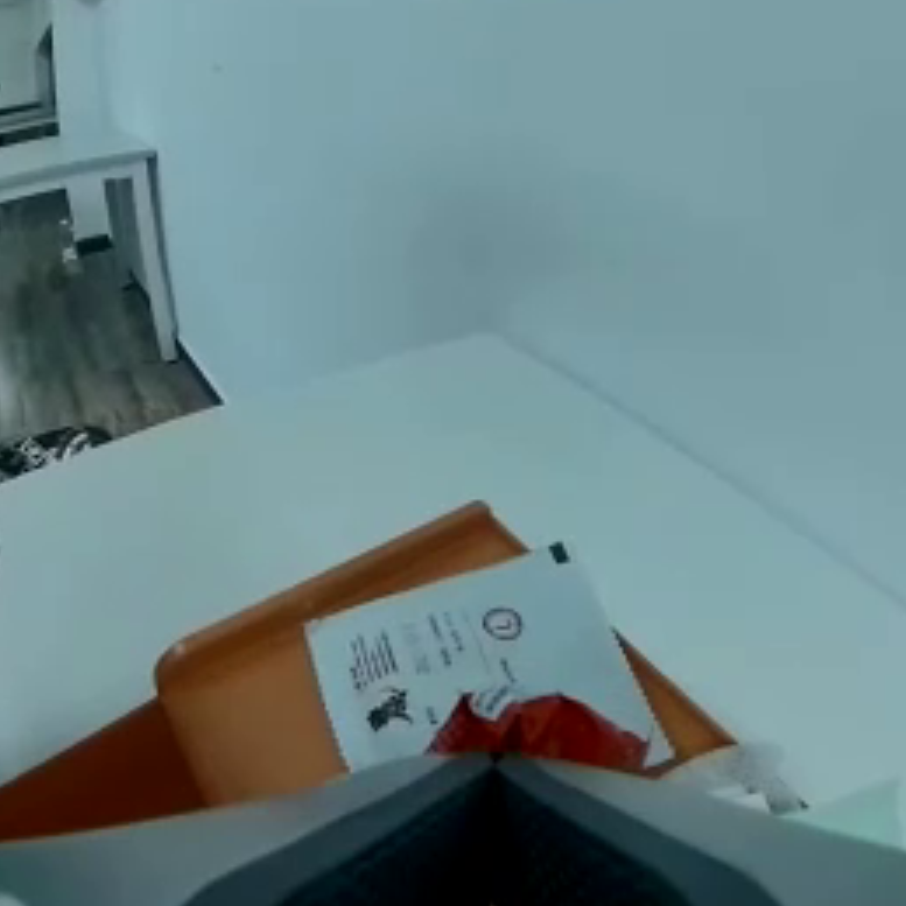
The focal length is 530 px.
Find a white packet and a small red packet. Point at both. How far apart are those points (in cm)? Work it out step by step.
White packet: pixel (442, 655), depth ≈ 16.0 cm
Small red packet: pixel (529, 736), depth ≈ 11.3 cm
Offset across the image ≈ 2.6 cm
Depth offset = 16.0 - 11.3 = 4.7 cm
Straight-line distance = √(offset across the image² + depth offset²) = √(2.6² + 4.7²) = 5.4 cm
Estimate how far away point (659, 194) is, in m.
0.361
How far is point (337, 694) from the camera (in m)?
0.151
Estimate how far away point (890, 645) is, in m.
0.302
